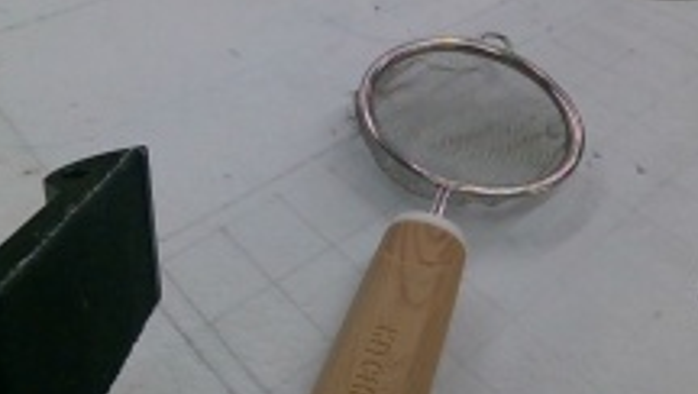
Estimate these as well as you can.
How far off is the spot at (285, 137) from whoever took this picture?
~22.6 centimetres
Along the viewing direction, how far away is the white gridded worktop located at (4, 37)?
~25.8 centimetres
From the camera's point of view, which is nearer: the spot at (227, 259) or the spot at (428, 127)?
the spot at (227, 259)
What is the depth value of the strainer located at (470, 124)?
~23.7 centimetres
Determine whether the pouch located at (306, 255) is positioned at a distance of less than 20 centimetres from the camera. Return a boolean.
I can't spot any pouch.
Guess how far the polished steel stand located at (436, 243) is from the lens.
This photo doesn't show any polished steel stand.
